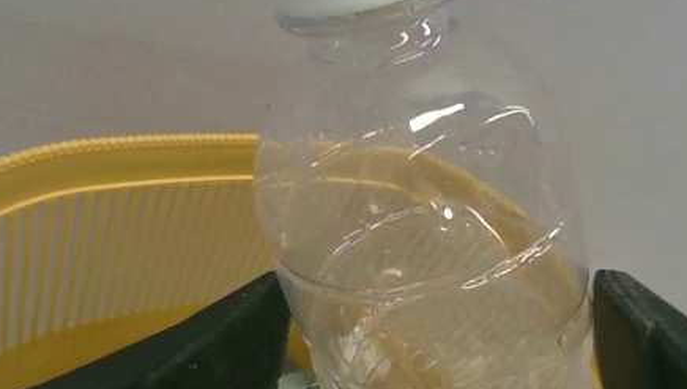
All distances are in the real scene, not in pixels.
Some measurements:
Measured point to point, the point at <73, 345> and the point at <76, 296> are 3 cm apart.
Checking the point at <601, 87> against the point at <19, 235>, the one with less depth is the point at <19, 235>.
The point at <601, 87> and the point at <385, 288> sit about 29 cm from each other.
Relative to the camera, the point at <385, 288> sits at a depth of 12 cm.
